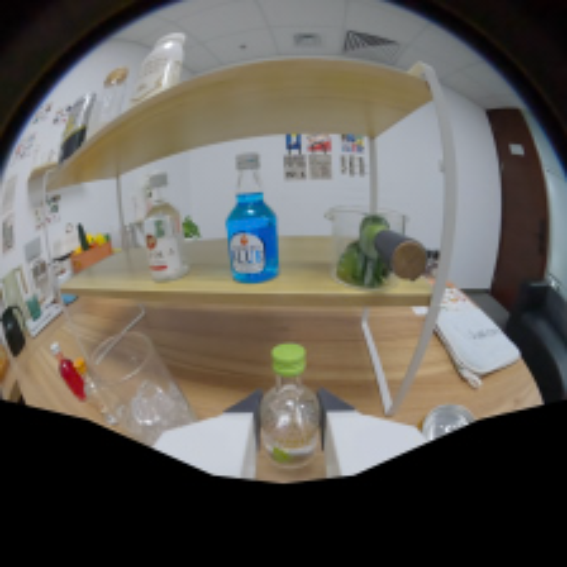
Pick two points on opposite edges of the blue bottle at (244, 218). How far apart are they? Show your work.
Actual size ≈ 3.6 cm
Endpoints: (226, 220), (274, 216)
Size in the image = √((274 - 226)² + (220 - 216)²) = 48 px
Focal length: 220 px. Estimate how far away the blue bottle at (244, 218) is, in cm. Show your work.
Distance from the camera = focal length · actual size / size in the image = 220 · 3.6 / 48 = 16.5 cm
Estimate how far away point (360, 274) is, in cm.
14.8
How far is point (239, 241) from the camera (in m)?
0.155
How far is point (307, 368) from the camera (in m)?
0.293
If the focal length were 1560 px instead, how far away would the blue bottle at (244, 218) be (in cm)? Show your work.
Distance from the camera = focal length · actual size / size in the image = 1560 · 3.6 / 48 = 117.0 cm
